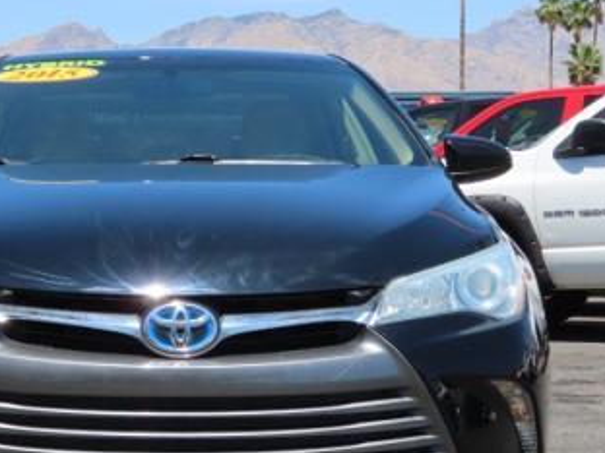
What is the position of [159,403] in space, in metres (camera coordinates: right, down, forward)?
(-0.34, 0.43, 3.95)

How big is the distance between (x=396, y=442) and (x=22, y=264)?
3.36 feet

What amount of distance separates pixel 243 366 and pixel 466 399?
1.95ft

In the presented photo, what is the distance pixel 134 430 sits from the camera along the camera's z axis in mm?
3960

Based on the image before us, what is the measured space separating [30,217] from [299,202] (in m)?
0.74

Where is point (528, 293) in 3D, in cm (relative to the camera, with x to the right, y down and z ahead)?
(61, 18, 453)

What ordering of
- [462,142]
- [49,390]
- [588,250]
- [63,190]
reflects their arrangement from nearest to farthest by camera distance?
1. [49,390]
2. [63,190]
3. [462,142]
4. [588,250]

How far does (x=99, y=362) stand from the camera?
12.9 feet

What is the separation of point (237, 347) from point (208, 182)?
0.84m

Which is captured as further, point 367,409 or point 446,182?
point 446,182

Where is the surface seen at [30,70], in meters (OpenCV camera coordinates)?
(-1.00, -0.58, 6.00)

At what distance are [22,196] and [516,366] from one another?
1428 millimetres

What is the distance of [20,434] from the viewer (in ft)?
13.0

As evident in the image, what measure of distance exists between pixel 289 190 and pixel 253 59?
1599 millimetres

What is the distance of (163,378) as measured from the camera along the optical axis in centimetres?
392

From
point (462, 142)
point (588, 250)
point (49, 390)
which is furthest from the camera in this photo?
point (588, 250)

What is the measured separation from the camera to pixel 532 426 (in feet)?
14.3

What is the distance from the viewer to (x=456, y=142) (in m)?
5.98

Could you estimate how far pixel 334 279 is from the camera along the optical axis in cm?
409

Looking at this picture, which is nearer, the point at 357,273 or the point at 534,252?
the point at 357,273

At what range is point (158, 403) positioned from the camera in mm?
3953

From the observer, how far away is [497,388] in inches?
166
